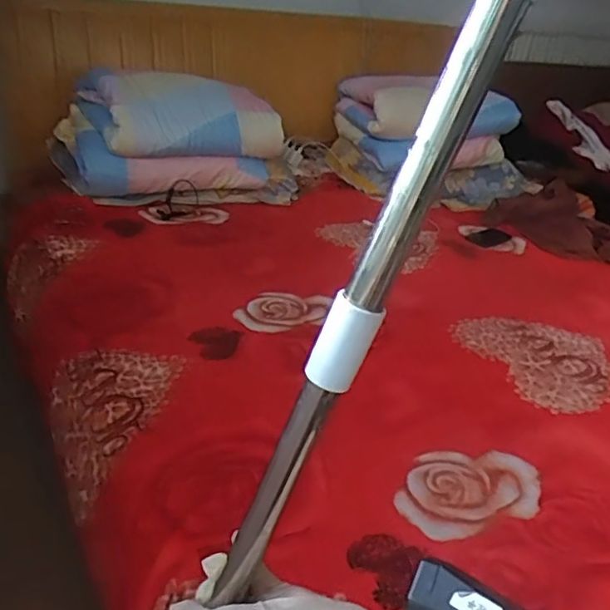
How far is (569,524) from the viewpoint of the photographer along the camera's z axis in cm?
80.5

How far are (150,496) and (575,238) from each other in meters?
1.334

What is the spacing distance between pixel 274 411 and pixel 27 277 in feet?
2.322

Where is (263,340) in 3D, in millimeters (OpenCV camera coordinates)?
(-79, 66, 1156)

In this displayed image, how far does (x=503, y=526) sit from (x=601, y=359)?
545mm

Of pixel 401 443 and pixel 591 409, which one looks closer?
pixel 401 443

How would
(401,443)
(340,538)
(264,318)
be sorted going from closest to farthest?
(340,538), (401,443), (264,318)

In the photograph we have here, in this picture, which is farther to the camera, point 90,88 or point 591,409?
point 90,88

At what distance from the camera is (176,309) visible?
118.6cm

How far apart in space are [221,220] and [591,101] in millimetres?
1640

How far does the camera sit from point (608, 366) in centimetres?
117.1

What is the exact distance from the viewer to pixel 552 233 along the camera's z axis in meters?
1.679

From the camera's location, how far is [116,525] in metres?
0.768

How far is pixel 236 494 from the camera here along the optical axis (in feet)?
2.624

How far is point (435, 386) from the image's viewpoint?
104.9 cm

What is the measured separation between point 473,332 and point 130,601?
78.6cm

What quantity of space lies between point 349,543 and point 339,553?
21 millimetres

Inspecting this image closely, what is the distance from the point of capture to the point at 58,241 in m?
1.393

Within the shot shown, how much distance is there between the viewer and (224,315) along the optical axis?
1196mm

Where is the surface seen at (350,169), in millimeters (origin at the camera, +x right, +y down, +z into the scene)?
(143, -430, 1944)

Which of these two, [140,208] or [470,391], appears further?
[140,208]

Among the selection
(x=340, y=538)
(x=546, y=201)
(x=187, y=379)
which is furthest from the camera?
(x=546, y=201)

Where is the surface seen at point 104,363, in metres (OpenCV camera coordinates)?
(-0.341, 0.100, 1.045)
